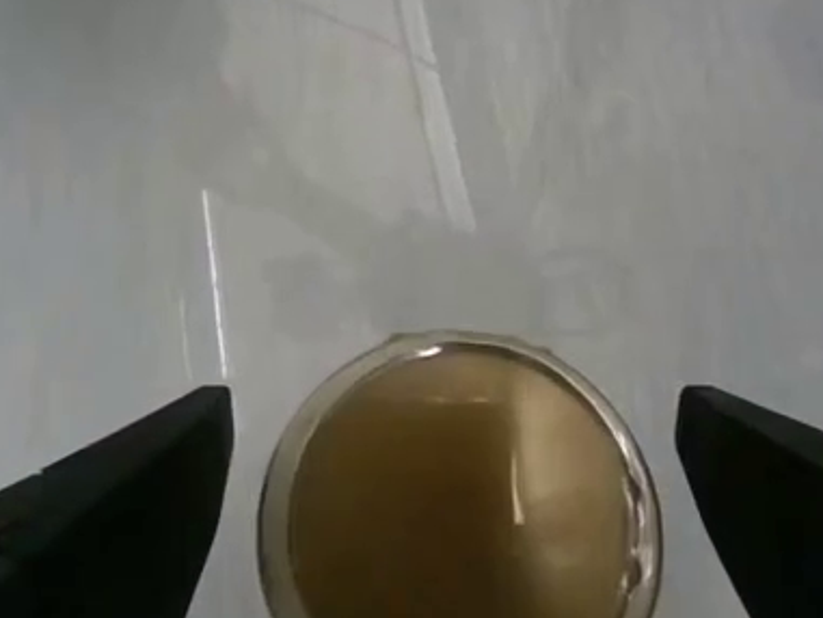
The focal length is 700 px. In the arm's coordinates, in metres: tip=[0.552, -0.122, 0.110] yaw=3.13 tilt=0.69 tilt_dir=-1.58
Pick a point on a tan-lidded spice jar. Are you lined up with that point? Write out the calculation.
Tan-lidded spice jar: at (454, 526)
Where the gripper would land, going straight down: (459, 414)
Offset right in the image ≈ -0.002 m
Offset up in the image ≈ -0.016 m
Image right, in the arm's axes = (cos(yaw), sin(yaw)) = (cos(3.13), sin(3.13)) = (-1.000, 0.012)
Image up, in the arm's axes = (-sin(yaw), cos(yaw)) = (-0.012, -1.000)
Move = offset right × image right + offset up × image up = -0.002 × (-1.000, 0.012) + (-0.016) × (-0.012, -1.000) = (0.002, 0.016) m
Goal = tip + move = (0.552, -0.122) + (0.002, 0.016) = (0.554, -0.106) m
Distance to move = √(0.002² + 0.016²) = 0.016 m
Lined up (within 0.02 m)? 0.016 < 0.02, so yes
